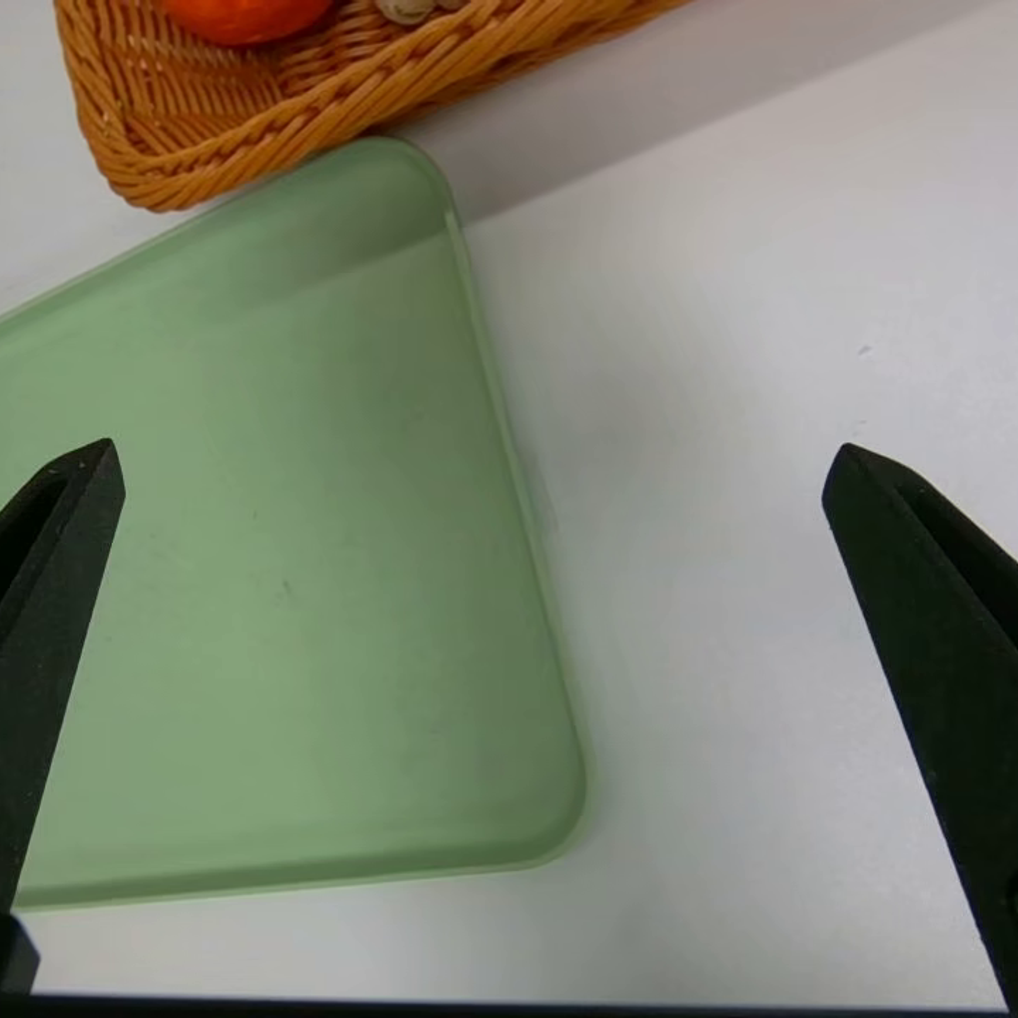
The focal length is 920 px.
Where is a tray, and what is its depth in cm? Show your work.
Location: (323, 737)
Edge pixels: (106, 267), (258, 885)
Size in the image = √((258 − 106)² + (885 − 267)²) = 636 px
Physical size ≈ 27.3 cm
Distance from the camera = focal length × physical size ÷ size in the image = 920 × 27.3 ÷ 636 = 39.5 cm
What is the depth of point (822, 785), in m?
0.285
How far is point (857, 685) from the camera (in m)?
0.280
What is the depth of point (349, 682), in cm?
35.7
